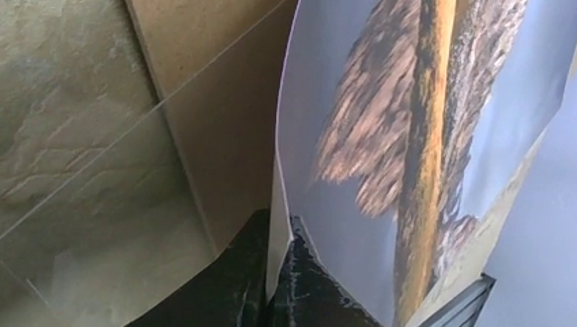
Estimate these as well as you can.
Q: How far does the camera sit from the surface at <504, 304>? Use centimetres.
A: 64.7 centimetres
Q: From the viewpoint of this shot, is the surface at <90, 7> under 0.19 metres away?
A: yes
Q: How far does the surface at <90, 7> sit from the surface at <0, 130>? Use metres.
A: 0.027 metres
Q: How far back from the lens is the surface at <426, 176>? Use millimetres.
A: 289 millimetres
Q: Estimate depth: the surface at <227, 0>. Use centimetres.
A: 13.2 centimetres
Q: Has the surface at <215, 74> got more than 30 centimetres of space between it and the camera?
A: no
